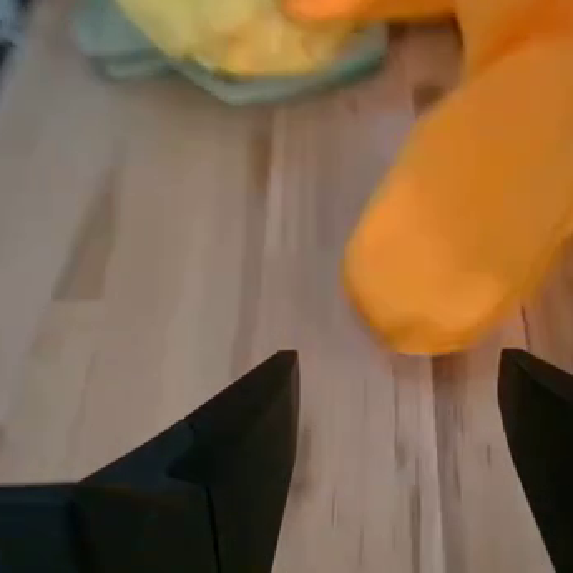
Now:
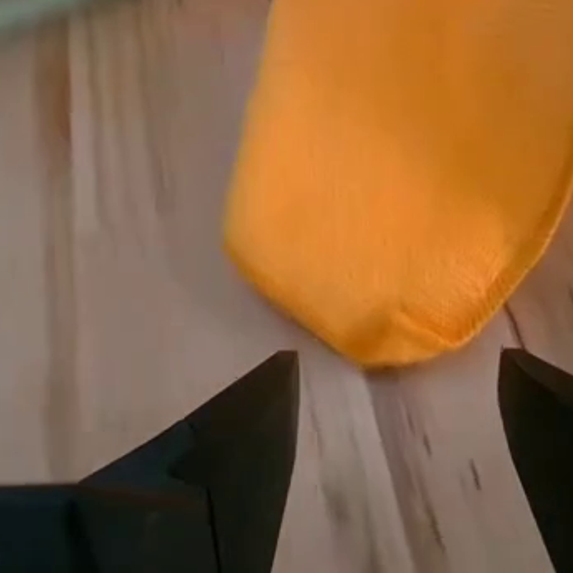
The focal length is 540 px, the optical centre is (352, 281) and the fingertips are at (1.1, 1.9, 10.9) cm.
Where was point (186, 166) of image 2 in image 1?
[340, 221]
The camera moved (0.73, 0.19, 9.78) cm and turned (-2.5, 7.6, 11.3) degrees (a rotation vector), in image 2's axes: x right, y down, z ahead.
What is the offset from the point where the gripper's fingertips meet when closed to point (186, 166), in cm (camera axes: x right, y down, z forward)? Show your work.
In image 1: (340, 221)
Lens distortion: small
With the camera's turn undone = (340, 221) rotated by (2.5, -7.6, -11.3) degrees = (254, 207)
Shift in x = 254 - 186 = 68 px
Pixels from centre = 254 - 352 = -98 px
Depth = (focal length × move right - pixels from centre × move ahead) / shift = (540 × 0.73 - (-98) × 9.78) / 68 = (394.2 - (-958.44)) / 68 = 1352.64 / 68 = 19.9 cm
Right of the camera = (x - centre x) × depth / focal length = (186 - 352) × 19.9 / 540 = -6.1 cm
Down from the camera = (y - centre y) × depth / focal length = (166 - 281) × 19.9 / 540 = -4.2 cm
From the fingertips = (right, down, depth) - fingertips = (-6.1, -4.2, 19.9) - (1.1, 1.9, 10.9) = (-7.2, -6.1, 9.0) cm
Between the fingers? no
